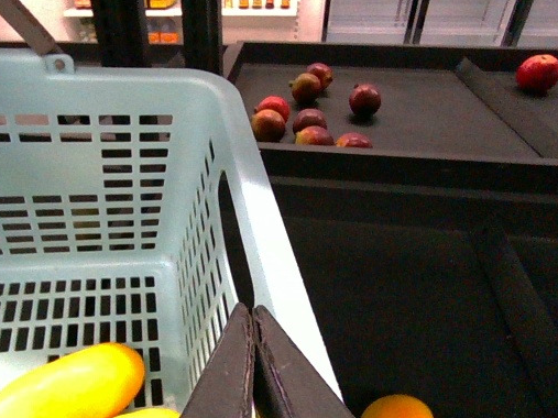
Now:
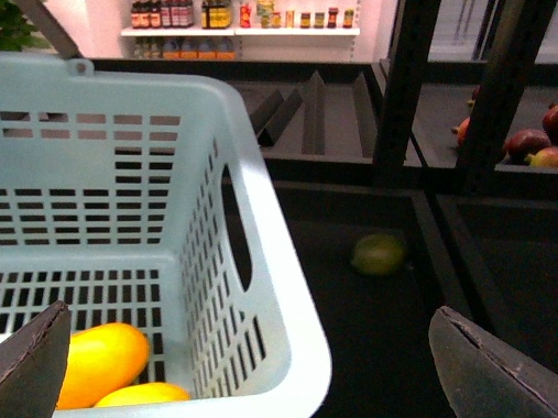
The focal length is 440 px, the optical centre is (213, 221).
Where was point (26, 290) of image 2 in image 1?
[13, 304]
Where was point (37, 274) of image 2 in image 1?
[25, 285]
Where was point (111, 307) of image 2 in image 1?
[104, 320]
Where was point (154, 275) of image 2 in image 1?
[150, 283]
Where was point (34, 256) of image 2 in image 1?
[21, 266]
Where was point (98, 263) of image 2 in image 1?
[89, 271]
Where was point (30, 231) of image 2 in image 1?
[14, 240]
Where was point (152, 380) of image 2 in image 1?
[148, 401]
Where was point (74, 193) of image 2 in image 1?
[59, 199]
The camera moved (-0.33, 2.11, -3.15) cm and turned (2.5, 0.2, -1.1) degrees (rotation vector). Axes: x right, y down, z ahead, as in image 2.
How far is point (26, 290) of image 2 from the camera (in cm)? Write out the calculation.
Same point in image 1: (13, 304)
Lens distortion: small
Without the rotation = (13, 304) rotated by (-2.5, -0.2, 1.1) degrees = (8, 320)
Parallax in y = 320 - 290 = 30 px
Pixels from centre = 320 - 221 = 99 px
Depth = (focal length · move down - pixels from centre · move ahead) / parallax = (440 · 2.11 - 99 · (-3.15)) / 30 = (928.4 - (-311.85)) / 30 = 1240.25 / 30 = 41.3 cm
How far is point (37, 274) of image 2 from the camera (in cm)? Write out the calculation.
Same point in image 1: (25, 285)
Lens distortion: small
Without the rotation = (25, 285) rotated by (-2.5, -0.2, 1.1) degrees = (20, 301)
Parallax in y = 301 - 274 = 27 px
Pixels from centre = 301 - 221 = 80 px
Depth = (focal length · move down - pixels from centre · move ahead) / parallax = (440 · 2.11 - 80 · (-3.15)) / 27 = (928.4 - (-252)) / 27 = 1180.4 / 27 = 43.7 cm
